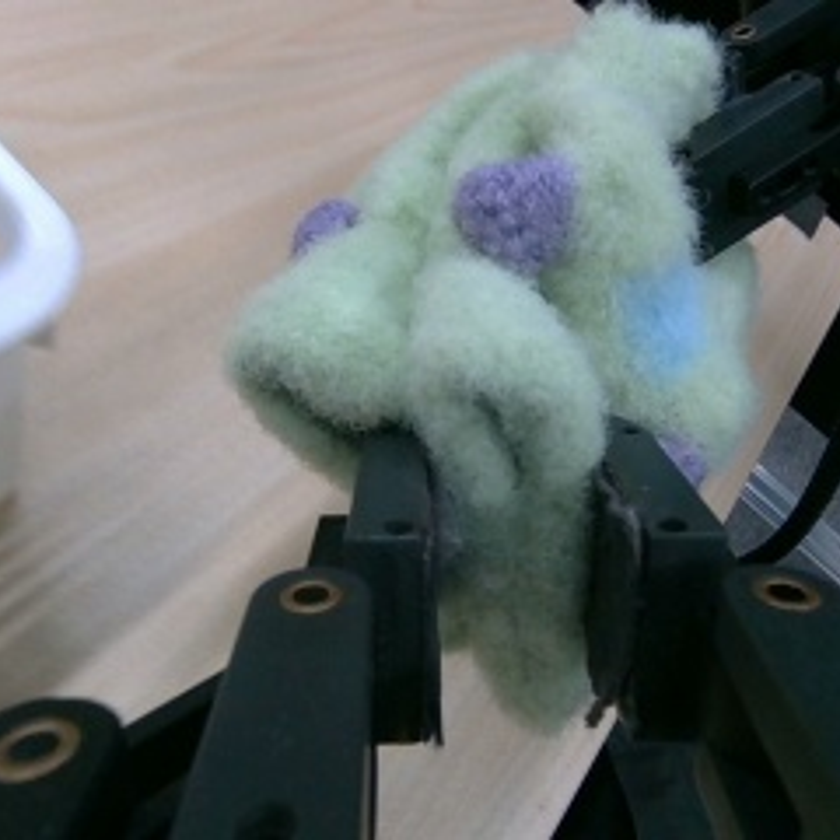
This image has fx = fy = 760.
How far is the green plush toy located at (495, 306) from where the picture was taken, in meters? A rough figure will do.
roughly 0.09 m
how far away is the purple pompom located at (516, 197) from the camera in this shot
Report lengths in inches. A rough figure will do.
roughly 4 in
